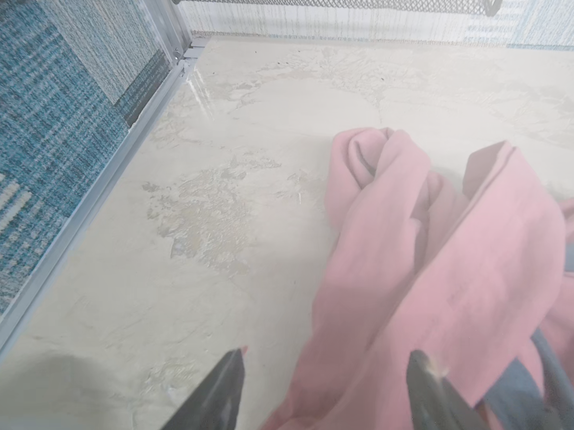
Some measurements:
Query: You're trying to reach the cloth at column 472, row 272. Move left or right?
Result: Right, that's it.
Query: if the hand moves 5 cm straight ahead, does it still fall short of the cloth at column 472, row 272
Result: no
